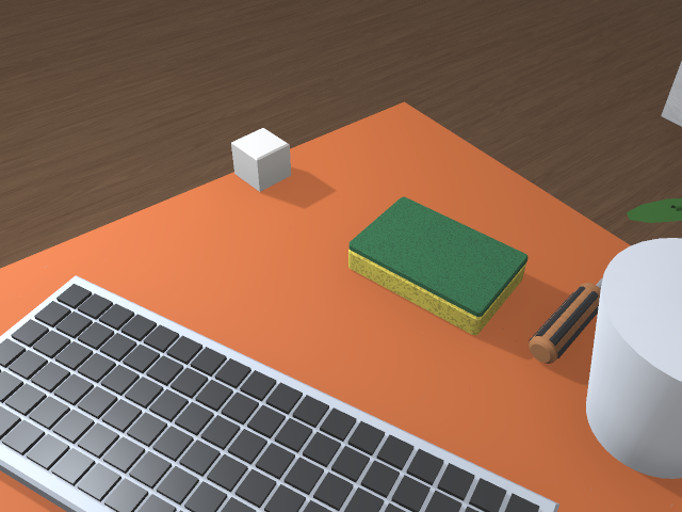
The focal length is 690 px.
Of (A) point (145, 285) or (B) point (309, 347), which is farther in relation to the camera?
(A) point (145, 285)

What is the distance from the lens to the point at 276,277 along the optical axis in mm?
522

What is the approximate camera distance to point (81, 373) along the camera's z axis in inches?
17.23

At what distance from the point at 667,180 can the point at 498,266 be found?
197.2 centimetres

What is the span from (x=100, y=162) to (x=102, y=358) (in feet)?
6.323

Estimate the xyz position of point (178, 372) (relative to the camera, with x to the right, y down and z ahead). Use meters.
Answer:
(-0.101, 0.073, 0.438)

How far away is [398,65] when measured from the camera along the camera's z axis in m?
2.739

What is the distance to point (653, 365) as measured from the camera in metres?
0.332

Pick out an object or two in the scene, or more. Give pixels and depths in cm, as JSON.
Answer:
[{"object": "cube", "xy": [261, 159], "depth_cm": 57.6}, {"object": "keyboard", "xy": [185, 425], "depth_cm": 40.9}, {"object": "sponge", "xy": [438, 264], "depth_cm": 49.6}, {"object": "screwdriver", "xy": [566, 323], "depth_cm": 45.9}]

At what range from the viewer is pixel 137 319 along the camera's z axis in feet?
1.536

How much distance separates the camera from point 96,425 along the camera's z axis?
1.341 ft

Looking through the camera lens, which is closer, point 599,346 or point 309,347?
point 599,346

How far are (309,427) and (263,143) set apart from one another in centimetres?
26.9

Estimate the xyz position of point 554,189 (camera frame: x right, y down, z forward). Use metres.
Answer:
(0.680, -0.212, 2.162)

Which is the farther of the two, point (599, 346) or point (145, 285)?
point (145, 285)

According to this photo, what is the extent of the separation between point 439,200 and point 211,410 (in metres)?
0.276

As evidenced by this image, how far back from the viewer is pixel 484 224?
22.39 inches

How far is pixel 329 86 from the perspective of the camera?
260.7 centimetres
